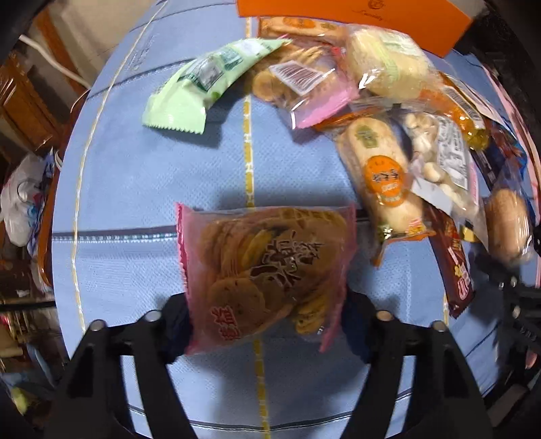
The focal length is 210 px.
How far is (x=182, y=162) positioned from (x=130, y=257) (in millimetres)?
75

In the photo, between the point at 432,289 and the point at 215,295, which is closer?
the point at 215,295

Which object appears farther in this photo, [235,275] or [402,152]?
[402,152]

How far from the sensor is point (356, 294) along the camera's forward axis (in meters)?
0.089

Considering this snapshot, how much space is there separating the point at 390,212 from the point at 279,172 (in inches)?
2.81

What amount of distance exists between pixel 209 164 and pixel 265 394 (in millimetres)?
162

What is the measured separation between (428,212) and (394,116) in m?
0.071

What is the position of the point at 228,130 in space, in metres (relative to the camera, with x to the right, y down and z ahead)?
(-0.028, -0.064, 0.132)

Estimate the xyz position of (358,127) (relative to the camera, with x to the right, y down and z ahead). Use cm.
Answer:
(5.6, -5.9, 10.9)

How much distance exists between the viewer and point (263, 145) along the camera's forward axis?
5.15 inches

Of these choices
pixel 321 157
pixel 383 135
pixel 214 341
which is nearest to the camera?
pixel 214 341

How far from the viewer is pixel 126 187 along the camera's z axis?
127 millimetres

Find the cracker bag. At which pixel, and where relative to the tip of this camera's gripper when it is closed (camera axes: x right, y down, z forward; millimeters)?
(267,274), offset (0, -13, -44)

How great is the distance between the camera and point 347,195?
127mm

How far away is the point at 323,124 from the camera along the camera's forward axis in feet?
0.400

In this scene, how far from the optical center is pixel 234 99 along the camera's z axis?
0.449 ft

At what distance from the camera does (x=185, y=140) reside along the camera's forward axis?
0.131m

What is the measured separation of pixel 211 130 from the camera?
132 mm
